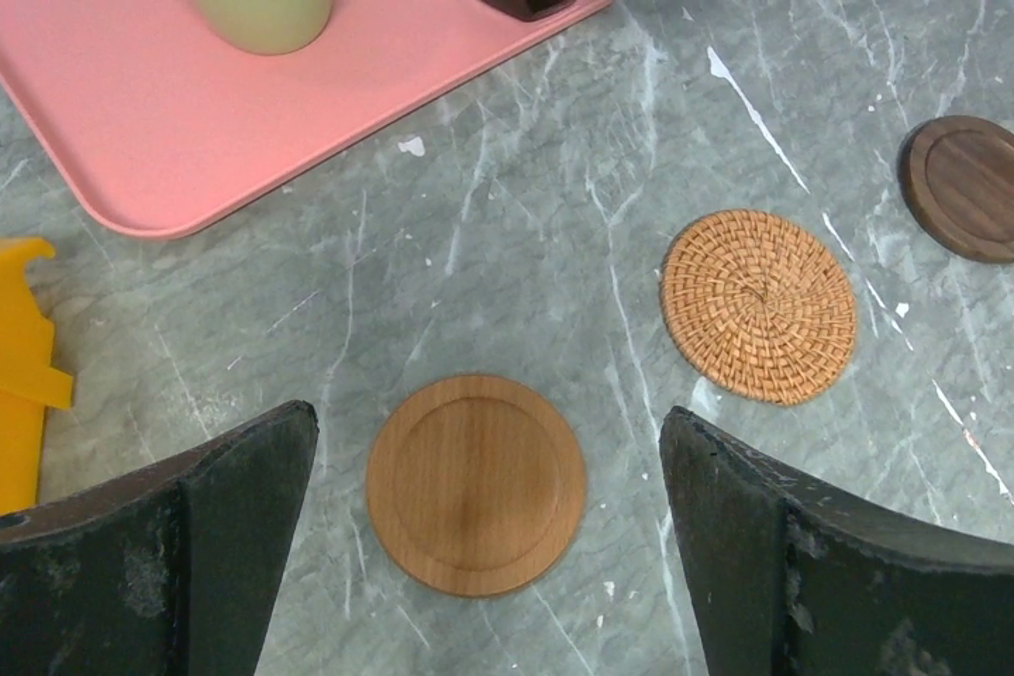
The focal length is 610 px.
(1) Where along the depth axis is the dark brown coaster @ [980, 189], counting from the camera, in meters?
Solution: 0.328 meters
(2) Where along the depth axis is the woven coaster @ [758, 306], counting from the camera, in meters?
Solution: 0.290 meters
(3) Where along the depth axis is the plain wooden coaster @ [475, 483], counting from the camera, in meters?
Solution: 0.250 meters
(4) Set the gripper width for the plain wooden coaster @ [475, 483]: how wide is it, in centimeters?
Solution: 9.0 centimeters
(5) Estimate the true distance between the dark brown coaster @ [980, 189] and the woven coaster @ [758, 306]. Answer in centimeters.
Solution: 15.7 centimeters
